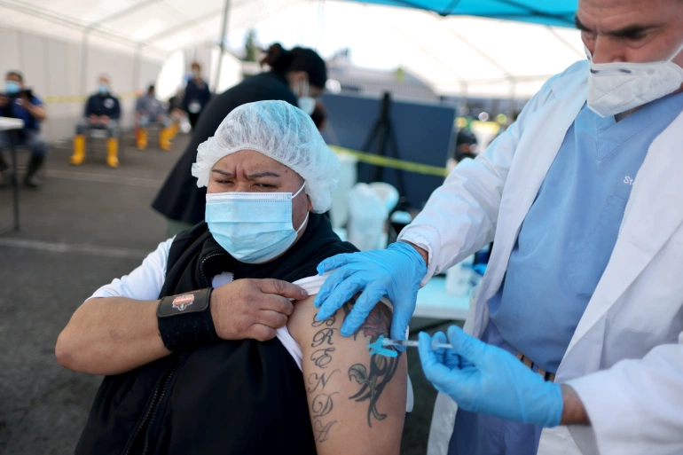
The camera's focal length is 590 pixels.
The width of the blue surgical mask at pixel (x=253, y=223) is 157 millimeters.
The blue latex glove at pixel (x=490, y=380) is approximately 84 millimeters in width.
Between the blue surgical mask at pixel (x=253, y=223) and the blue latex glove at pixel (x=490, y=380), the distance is 442 millimeters.
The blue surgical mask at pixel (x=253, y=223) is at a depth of 957 millimeters.
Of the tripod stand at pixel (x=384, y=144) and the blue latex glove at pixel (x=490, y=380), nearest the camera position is the blue latex glove.
